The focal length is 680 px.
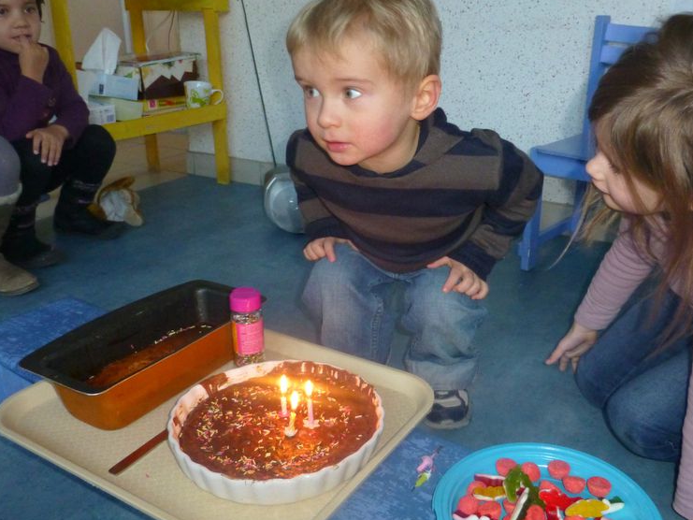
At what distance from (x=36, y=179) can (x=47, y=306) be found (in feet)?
2.28

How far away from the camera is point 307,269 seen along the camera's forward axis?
178 centimetres

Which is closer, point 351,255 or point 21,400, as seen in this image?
point 21,400

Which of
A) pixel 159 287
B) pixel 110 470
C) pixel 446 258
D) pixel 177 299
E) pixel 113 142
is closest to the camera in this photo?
pixel 110 470

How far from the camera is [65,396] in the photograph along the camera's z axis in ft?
2.59

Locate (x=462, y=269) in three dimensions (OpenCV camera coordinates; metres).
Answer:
(0.19, 0.02, 1.13)

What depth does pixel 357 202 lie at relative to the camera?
1154 mm

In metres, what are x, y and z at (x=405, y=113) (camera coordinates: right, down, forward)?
(0.09, -0.22, 1.01)

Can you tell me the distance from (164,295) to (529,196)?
2.00 feet

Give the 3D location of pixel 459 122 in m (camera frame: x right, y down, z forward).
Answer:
(0.34, -0.41, 2.03)

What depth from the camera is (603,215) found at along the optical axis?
41.1 inches

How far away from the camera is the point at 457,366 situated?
116cm

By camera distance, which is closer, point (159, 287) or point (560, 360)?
point (560, 360)

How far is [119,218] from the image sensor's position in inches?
84.6

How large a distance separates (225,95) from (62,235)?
825 mm

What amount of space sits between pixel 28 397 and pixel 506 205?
0.75 metres

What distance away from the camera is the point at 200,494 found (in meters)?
0.70

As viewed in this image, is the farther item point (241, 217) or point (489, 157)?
point (241, 217)

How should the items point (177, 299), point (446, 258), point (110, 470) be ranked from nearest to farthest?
point (110, 470), point (177, 299), point (446, 258)

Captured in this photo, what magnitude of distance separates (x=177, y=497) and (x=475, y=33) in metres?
1.60

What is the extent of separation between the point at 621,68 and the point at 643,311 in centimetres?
52

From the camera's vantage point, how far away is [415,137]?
1108 millimetres

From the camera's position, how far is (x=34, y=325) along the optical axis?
1.15 meters
